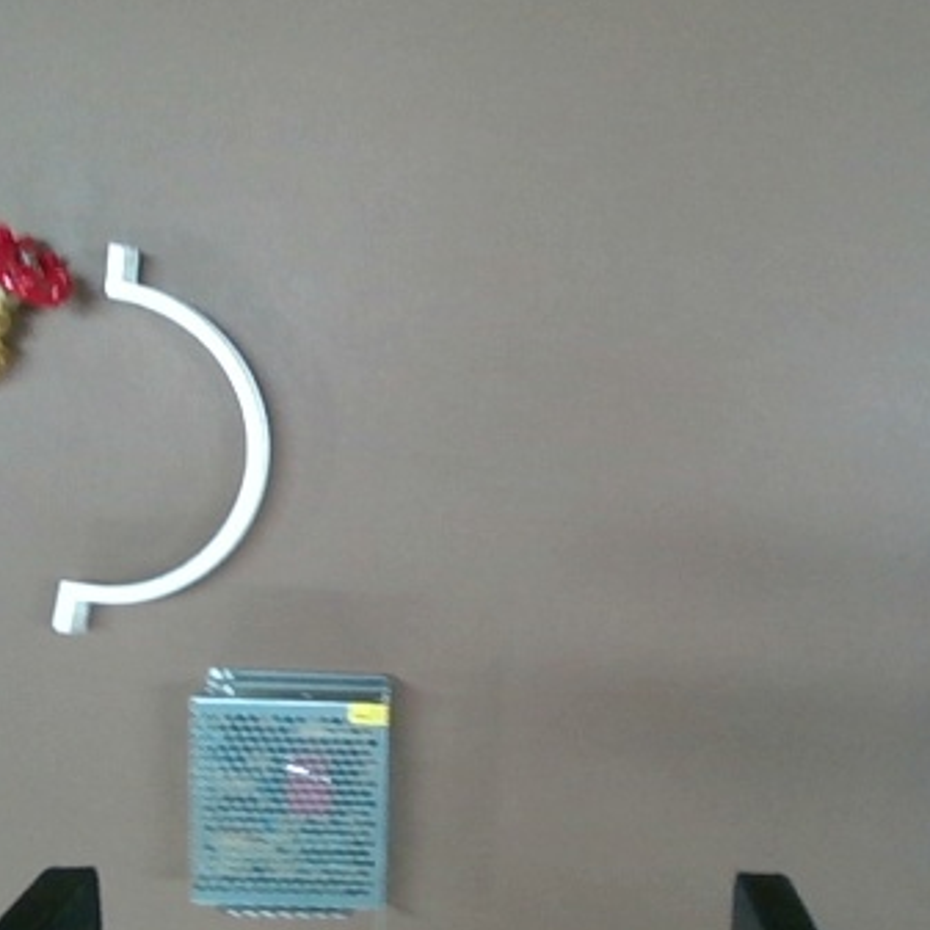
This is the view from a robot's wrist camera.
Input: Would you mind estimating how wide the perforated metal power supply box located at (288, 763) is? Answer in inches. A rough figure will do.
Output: around 4 in
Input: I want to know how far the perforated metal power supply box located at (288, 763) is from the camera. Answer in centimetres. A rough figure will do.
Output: around 54 cm
